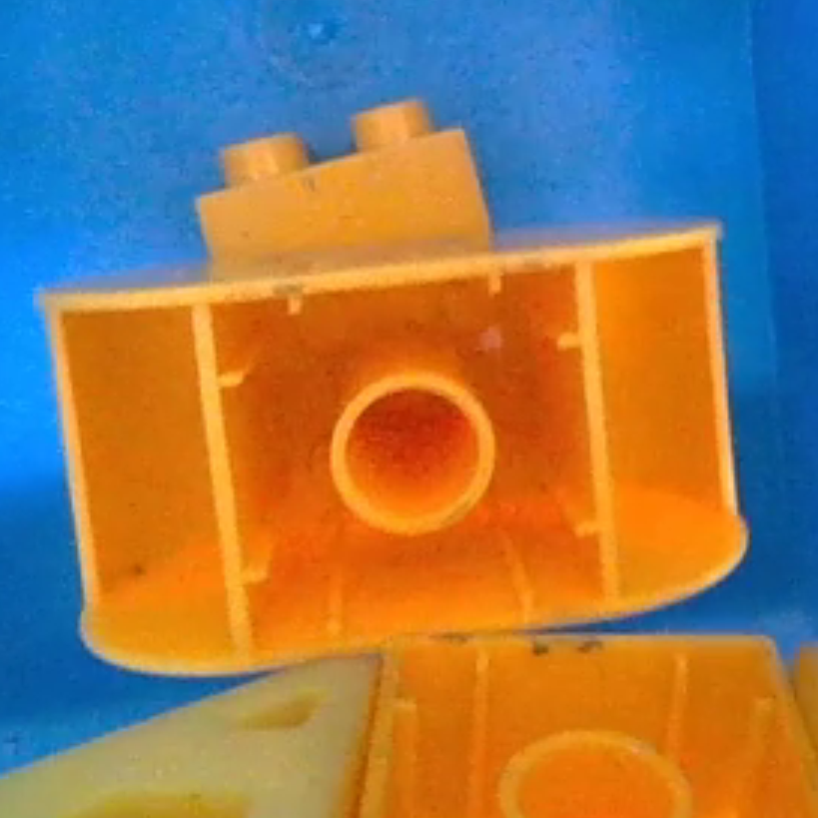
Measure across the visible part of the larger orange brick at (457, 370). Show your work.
Physical span ≈ 6.1 cm
Edges: (63, 417), (720, 339)
Apparent span = √((720 - 63)² + (417 - 339)²) = 662 px
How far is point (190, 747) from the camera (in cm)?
7.4
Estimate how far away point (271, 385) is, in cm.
11.8
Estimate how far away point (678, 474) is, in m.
0.118
